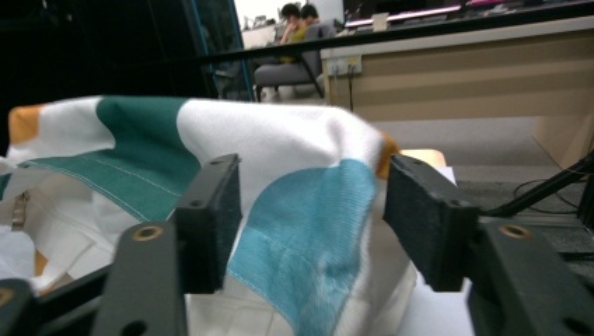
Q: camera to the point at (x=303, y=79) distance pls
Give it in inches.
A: 136.7 inches
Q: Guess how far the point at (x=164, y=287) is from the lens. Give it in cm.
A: 5.4 centimetres
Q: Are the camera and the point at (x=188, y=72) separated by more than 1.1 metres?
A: Yes
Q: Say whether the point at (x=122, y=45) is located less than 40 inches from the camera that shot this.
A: No
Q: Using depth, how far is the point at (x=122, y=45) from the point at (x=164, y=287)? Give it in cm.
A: 178.8 centimetres
